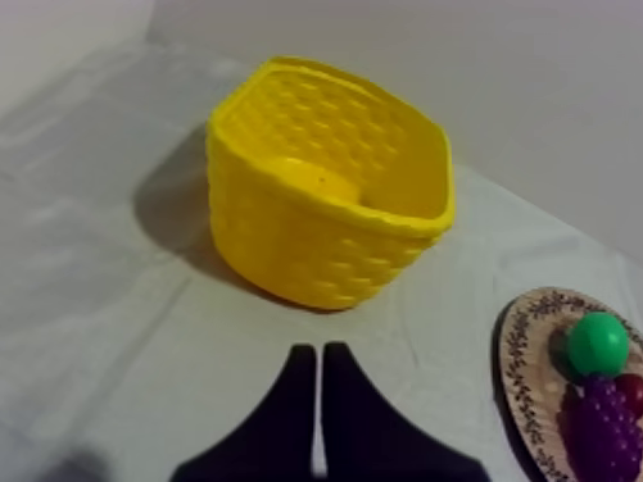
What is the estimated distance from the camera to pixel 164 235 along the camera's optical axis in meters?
0.407

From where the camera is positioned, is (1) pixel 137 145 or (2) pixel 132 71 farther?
(2) pixel 132 71

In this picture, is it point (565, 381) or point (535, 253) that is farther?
point (535, 253)

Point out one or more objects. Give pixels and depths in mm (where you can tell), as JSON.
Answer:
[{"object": "basket", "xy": [326, 192]}, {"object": "grapes", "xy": [603, 430], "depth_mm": 346}]

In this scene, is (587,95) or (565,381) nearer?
(565,381)

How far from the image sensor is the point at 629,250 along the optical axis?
2.266 ft

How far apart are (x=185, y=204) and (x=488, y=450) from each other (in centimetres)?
33.4

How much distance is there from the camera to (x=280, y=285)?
381 mm

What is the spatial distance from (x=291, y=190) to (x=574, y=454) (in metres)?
0.317

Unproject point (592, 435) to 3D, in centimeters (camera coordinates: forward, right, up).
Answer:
(35.0, 23.0, -16.3)

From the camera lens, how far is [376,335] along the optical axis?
39.3 cm

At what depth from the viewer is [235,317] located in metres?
0.365

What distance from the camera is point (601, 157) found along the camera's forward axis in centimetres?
62.8

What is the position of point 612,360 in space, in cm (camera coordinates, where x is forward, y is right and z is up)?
(41.0, 28.2, -11.5)

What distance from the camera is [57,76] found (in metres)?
0.534

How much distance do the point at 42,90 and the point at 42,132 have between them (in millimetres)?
90

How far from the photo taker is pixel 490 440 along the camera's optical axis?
339 mm

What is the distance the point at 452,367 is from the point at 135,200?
313 mm
